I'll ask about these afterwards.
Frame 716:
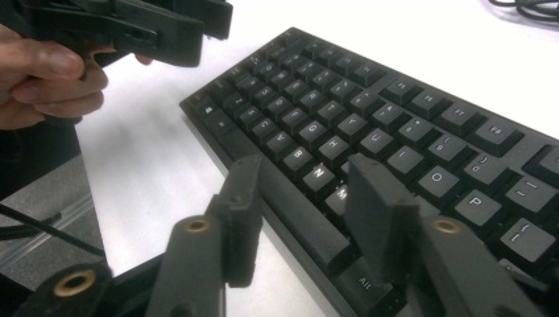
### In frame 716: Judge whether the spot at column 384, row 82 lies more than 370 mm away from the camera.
No.

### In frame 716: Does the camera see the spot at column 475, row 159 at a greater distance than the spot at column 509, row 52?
No.

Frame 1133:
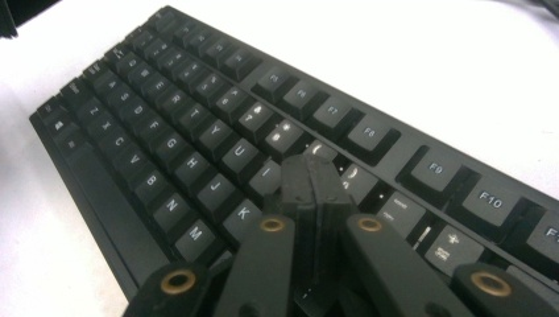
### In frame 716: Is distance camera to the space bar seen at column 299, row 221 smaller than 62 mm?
No.

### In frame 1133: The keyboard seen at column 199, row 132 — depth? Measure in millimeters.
About 144 mm.

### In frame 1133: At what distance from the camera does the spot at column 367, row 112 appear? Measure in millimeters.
About 125 mm.

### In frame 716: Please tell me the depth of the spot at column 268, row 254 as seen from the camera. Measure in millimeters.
About 157 mm.

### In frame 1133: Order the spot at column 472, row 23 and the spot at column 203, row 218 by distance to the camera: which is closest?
The spot at column 203, row 218.

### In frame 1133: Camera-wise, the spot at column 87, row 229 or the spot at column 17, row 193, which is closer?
The spot at column 87, row 229.

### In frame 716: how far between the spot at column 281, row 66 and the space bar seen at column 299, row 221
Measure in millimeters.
About 138 mm.

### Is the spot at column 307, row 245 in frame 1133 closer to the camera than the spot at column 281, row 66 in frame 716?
Yes.

